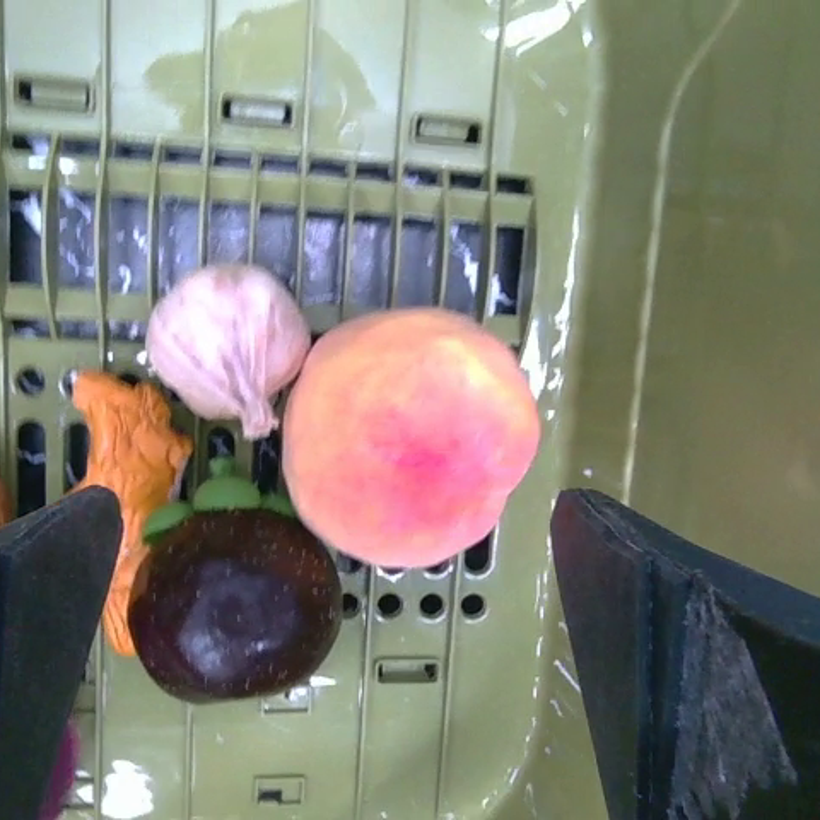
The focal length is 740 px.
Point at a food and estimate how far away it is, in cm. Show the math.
Location: (412, 419)
Edges: (297, 381), (513, 488)
Size in the image = sqrt((513 - 297)^2 + (488 - 381)^2) = 241 px
Actual size ≈ 6.9 cm
Depth = focal length * actual size / size in the image = 740 * 6.9 / 241 = 21.2 cm
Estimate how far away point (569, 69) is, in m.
0.261
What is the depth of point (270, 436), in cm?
25.8
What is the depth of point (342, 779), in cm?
29.4
